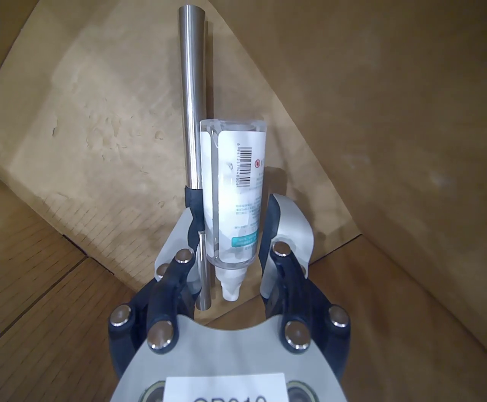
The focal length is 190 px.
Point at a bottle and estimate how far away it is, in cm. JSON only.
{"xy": [232, 147], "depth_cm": 9.9}
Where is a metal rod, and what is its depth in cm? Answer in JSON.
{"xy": [191, 29], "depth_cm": 9.8}
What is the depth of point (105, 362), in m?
0.139
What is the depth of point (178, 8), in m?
0.103
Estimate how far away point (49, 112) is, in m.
0.128
